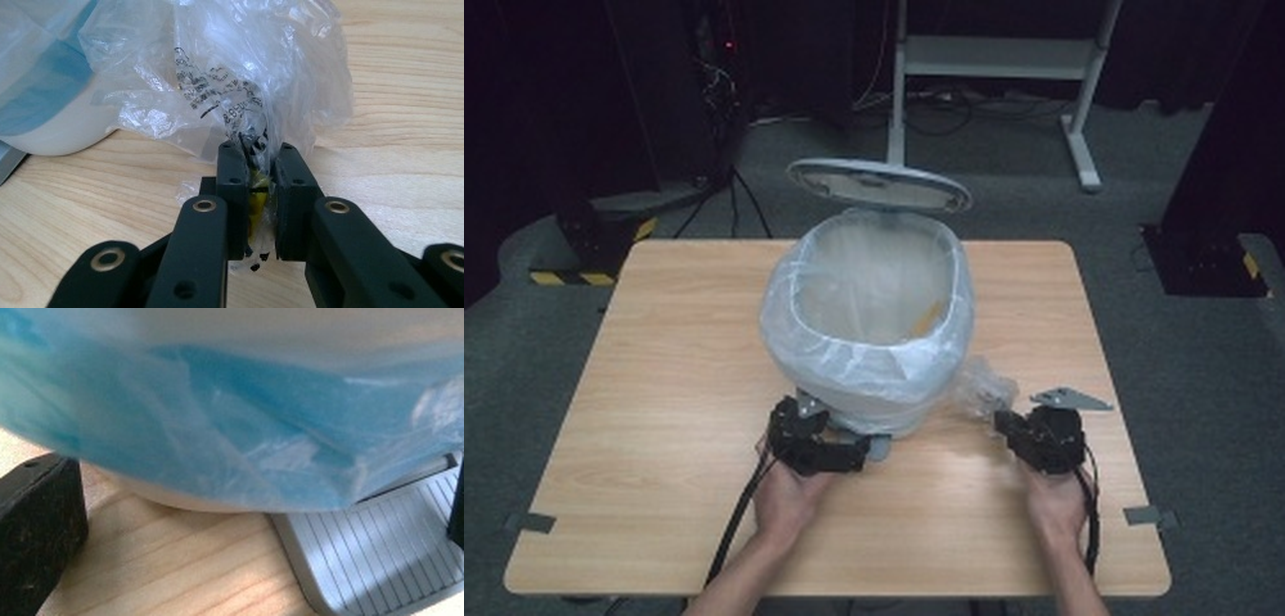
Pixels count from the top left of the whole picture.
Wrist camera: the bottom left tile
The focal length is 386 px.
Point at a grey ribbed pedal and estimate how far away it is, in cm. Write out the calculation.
Location: (392, 556)
Endpoints: (368, 497), (407, 615)
Size in the image = √((407 − 368)² + (615 − 497)²) = 124 px
Physical size ≈ 3.0 cm
Distance from the camera = focal length × physical size / size in the image = 386 × 3.0 / 124 = 9.3 cm
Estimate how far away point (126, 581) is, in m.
0.094
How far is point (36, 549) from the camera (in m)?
0.067
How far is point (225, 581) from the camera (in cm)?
9.7
